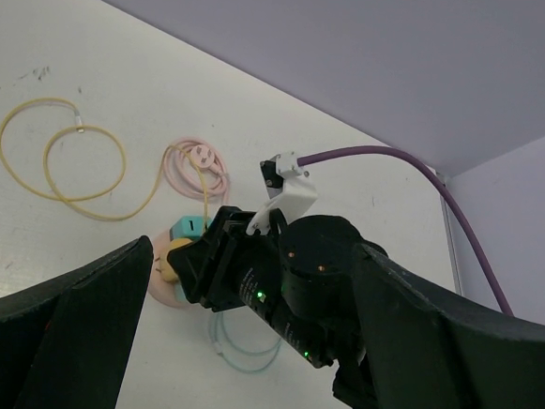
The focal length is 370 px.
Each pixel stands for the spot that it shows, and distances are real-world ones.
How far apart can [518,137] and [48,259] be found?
3.026ft

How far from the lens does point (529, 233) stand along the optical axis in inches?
31.04

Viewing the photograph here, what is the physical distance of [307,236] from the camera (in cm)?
24.8

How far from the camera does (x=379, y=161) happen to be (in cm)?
81.9

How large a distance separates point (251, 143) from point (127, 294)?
52.7 centimetres

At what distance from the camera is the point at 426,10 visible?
0.550 metres

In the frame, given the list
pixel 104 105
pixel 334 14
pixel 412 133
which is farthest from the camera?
pixel 412 133

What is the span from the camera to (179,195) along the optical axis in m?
0.522

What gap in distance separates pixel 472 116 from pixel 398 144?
163 millimetres

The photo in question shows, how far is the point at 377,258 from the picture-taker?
0.122 m

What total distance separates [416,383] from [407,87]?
70.2cm

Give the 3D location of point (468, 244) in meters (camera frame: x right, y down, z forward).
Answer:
(0.476, 0.097, 0.893)

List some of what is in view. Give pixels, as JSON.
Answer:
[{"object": "coiled pink cable", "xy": [197, 161]}, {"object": "looped yellow cable", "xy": [61, 157]}]

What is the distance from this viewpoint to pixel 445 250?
0.839 meters

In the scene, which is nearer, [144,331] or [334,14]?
[144,331]

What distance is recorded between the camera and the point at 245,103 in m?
0.654

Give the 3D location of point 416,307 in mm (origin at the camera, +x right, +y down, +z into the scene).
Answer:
(33, 24, 86)

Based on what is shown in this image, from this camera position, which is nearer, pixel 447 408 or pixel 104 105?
pixel 447 408
